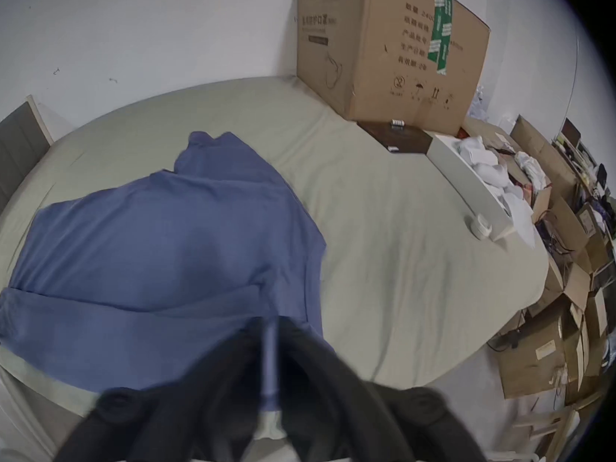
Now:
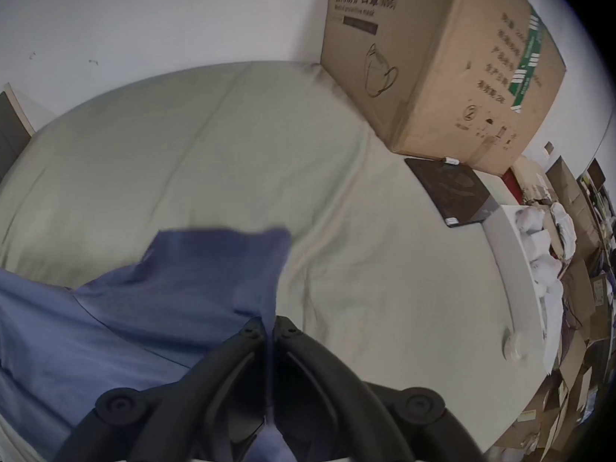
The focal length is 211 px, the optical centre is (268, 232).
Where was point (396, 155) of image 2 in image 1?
[350, 121]
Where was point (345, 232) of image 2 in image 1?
[311, 153]
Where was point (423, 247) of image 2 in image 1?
[369, 160]
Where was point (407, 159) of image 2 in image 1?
[357, 122]
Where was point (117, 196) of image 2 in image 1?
[158, 153]
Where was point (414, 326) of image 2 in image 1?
[369, 194]
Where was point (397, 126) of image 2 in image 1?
[347, 102]
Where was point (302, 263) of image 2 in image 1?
[285, 165]
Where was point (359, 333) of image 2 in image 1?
[327, 194]
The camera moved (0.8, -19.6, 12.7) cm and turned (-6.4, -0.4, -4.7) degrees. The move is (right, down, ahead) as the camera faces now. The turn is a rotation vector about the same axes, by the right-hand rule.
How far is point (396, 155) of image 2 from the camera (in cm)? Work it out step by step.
Match in image 1: (350, 121)
Lens distortion: too large to triangulate
Depth by eye: about 34.2 cm
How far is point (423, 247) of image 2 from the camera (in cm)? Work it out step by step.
Match in image 1: (369, 160)
Lens distortion: too large to triangulate
Depth by eye: about 24.4 cm
